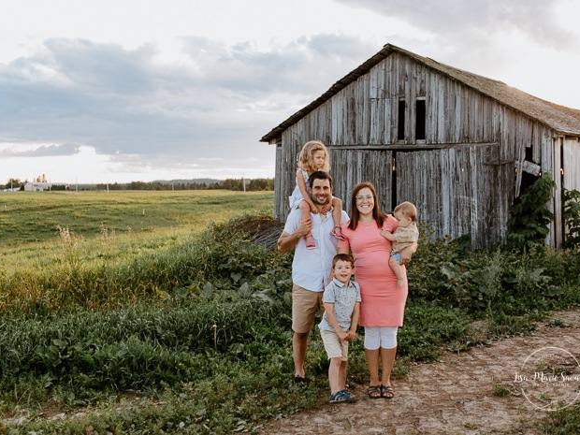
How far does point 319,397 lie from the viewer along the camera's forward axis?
5.19 m

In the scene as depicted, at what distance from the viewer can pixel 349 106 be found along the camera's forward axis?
1433 centimetres

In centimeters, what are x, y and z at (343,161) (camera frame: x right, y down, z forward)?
(141, -147, 1436)

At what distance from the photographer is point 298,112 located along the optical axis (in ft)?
48.7

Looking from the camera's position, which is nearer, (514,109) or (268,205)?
(514,109)

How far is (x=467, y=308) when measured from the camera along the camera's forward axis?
8.09 metres

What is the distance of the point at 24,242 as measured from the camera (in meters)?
21.0

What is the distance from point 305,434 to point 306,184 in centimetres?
221

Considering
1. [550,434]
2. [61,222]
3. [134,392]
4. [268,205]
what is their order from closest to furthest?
1. [550,434]
2. [134,392]
3. [61,222]
4. [268,205]

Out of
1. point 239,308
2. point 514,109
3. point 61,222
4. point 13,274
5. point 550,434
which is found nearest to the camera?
point 550,434

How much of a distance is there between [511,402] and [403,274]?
1.49 meters

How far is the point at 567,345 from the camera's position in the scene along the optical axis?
662 cm

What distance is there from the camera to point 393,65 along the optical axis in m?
13.7

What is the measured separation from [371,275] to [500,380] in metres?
1.85

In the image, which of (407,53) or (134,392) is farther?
(407,53)

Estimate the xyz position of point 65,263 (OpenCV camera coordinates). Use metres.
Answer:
(-4.08, 0.83, 9.92)

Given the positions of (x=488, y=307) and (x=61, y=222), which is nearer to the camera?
(x=488, y=307)

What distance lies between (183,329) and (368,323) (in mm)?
2846

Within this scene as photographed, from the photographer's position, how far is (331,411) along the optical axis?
4.86 meters

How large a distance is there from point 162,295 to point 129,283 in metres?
1.06

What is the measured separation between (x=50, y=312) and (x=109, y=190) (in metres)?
48.6

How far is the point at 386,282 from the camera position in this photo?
16.4ft

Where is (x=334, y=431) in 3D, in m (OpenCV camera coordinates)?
(0.36, 1.75, 4.47)
